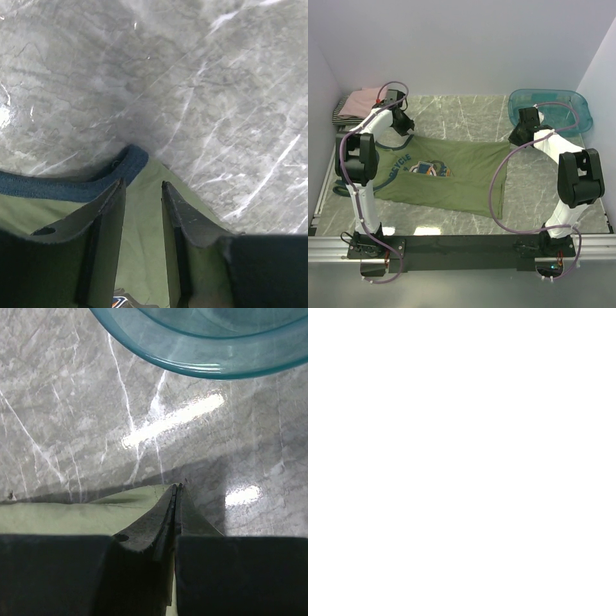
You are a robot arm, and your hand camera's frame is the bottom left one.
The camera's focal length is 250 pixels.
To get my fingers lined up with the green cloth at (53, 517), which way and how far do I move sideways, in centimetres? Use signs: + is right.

-13.7

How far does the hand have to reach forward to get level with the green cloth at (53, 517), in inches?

1.7

